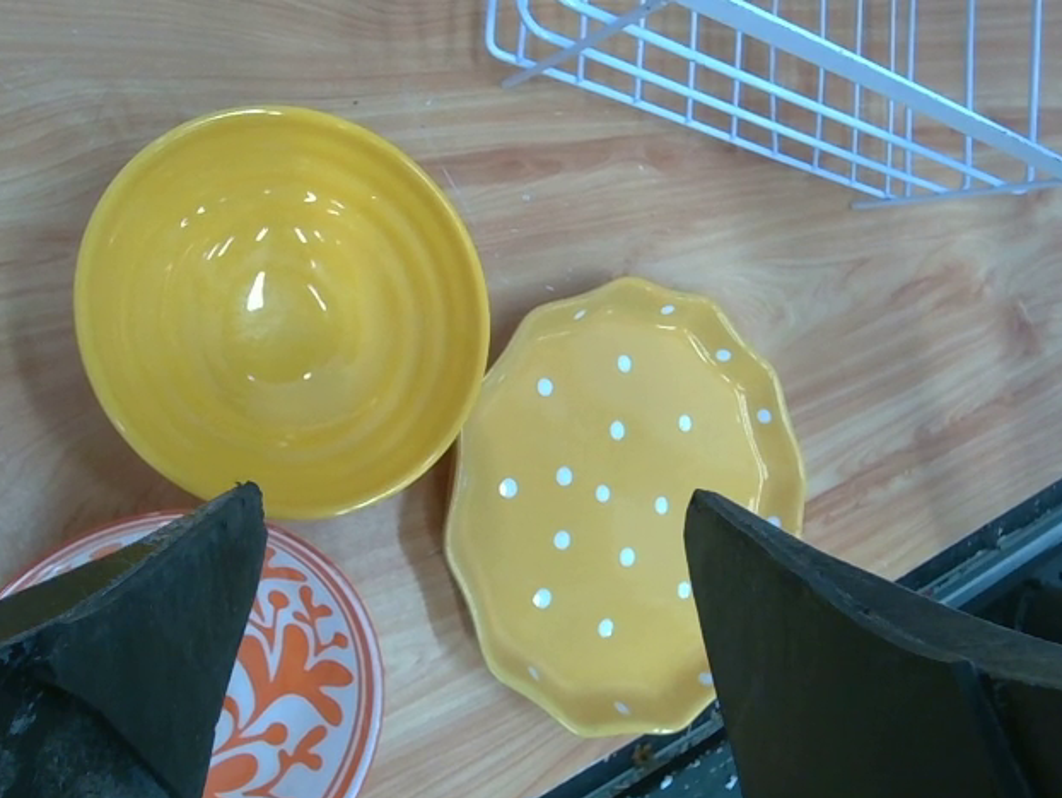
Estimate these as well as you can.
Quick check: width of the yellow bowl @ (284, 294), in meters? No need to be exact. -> 0.12 meters
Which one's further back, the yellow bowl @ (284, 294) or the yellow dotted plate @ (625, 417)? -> the yellow dotted plate
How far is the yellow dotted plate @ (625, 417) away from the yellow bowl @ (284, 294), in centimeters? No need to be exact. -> 16 centimeters
